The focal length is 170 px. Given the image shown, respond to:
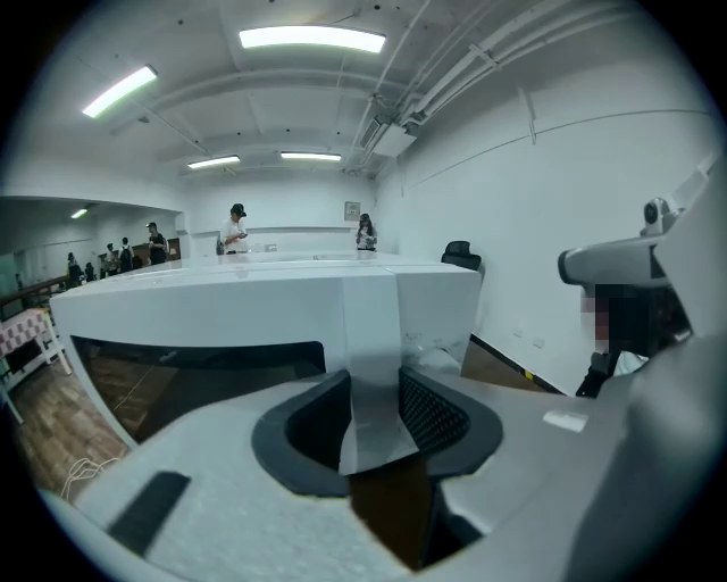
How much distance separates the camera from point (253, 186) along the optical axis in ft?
12.004

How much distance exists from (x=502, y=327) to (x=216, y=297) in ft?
6.629

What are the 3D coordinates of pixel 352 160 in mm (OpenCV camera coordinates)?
(-352, -3203, 3680)

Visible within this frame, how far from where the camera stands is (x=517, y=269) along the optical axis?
1.280m

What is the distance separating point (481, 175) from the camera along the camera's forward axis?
1.494 meters

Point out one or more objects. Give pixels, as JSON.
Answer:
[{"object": "window", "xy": [206, 376]}]

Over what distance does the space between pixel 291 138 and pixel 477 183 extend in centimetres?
366.2

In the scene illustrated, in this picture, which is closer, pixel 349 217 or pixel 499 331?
pixel 499 331

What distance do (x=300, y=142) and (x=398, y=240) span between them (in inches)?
121.10

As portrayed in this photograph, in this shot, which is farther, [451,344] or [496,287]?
[496,287]

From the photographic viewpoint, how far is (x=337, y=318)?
0.075 metres

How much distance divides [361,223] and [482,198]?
2.344m

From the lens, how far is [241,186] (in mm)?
3547

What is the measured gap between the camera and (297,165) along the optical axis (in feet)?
12.211

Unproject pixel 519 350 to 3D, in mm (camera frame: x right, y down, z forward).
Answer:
(1432, 577, 1243)

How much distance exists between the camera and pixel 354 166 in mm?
3954

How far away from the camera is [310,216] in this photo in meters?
4.372
